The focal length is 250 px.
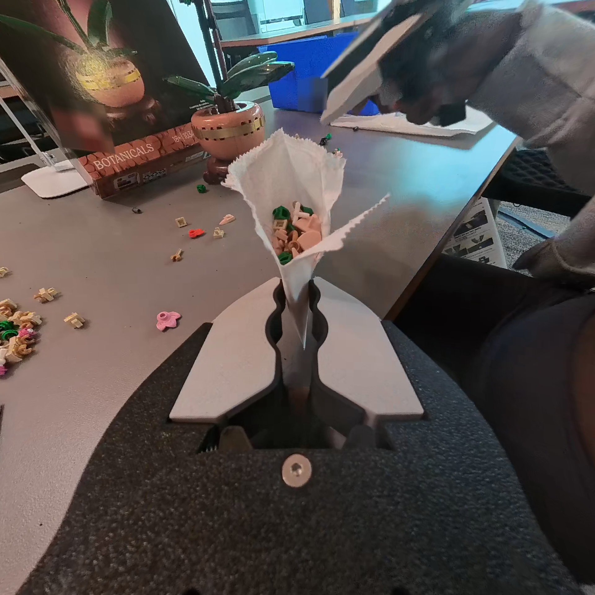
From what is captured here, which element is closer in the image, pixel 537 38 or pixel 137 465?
pixel 137 465

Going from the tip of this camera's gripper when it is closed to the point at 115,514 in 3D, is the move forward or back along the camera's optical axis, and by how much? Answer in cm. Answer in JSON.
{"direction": "back", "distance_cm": 10.0}

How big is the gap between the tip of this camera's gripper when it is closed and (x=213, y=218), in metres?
0.165

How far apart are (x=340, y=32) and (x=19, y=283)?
3.471 metres

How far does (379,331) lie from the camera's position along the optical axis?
0.090 m

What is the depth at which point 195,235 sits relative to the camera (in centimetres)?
23.7

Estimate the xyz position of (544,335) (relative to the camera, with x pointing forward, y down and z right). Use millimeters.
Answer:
(211, 32, 209)

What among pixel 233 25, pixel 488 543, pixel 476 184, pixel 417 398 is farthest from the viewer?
pixel 233 25

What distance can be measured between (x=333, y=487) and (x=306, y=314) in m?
0.091

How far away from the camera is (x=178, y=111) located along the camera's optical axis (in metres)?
0.315

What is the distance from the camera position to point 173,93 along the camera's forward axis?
12.21 inches

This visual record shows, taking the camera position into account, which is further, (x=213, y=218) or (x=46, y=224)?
(x=46, y=224)

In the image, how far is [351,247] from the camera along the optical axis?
207 mm

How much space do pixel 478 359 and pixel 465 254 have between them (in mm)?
594

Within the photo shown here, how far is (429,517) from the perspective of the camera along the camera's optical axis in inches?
1.70

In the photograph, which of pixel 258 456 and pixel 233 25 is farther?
pixel 233 25

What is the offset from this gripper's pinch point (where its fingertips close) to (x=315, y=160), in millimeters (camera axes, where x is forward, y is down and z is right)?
(-15, -62, 9)

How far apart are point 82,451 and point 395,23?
1.228ft

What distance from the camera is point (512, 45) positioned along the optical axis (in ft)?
0.664

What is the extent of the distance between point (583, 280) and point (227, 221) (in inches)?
14.67

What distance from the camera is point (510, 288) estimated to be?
295mm

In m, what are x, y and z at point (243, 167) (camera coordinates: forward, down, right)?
(0.128, -0.066, -0.028)

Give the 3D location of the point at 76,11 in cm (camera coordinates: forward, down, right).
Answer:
(25.4, -29.2, -22.5)

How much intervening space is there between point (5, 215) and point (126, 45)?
0.846ft

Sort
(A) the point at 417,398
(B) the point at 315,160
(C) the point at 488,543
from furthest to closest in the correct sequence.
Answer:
(B) the point at 315,160 → (A) the point at 417,398 → (C) the point at 488,543

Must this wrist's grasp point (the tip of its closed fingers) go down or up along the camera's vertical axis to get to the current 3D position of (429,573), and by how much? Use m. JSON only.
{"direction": "down", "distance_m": 0.051}

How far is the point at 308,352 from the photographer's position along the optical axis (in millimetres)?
145
